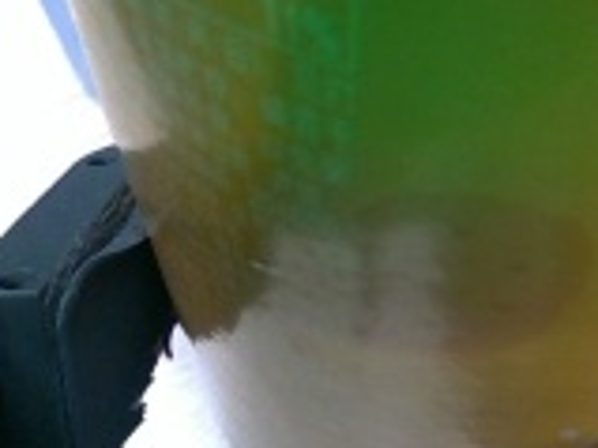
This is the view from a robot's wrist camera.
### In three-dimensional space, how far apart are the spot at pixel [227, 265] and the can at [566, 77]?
~3.1 cm.

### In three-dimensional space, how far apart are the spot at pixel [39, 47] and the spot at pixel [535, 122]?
~50.7 cm.

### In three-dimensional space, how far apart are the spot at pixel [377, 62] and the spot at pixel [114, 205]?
~5.0 cm.

